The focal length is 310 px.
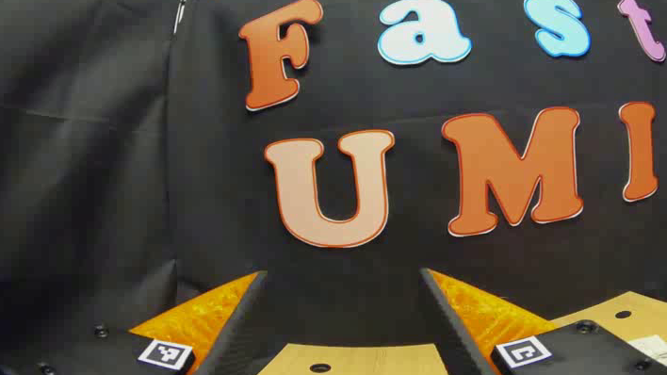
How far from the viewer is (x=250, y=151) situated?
0.79m

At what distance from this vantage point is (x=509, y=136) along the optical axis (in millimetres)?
594

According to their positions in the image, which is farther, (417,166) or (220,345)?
(417,166)

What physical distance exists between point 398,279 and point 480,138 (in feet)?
1.42

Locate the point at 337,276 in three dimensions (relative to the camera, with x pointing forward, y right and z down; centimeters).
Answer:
(75.9, 1.0, 26.6)

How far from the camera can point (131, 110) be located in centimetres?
73.7

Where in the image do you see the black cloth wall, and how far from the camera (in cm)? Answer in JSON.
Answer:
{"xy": [399, 250], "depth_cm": 70.4}

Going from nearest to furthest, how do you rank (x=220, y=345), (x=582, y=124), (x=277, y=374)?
(x=220, y=345), (x=582, y=124), (x=277, y=374)

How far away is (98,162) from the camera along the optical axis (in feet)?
2.09

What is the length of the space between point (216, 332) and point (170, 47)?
112.3 centimetres

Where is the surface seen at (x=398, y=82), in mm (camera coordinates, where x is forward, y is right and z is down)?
(670, 158, -284)

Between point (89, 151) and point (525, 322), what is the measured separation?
0.91 m

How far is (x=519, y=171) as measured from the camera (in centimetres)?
59.2

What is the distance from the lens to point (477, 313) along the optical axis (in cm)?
10.4

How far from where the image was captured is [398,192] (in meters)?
0.69

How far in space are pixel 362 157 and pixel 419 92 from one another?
0.22 m

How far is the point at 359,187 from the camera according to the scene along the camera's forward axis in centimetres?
71.4

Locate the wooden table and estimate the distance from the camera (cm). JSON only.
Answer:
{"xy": [362, 363], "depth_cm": 74.1}

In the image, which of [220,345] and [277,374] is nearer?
[220,345]
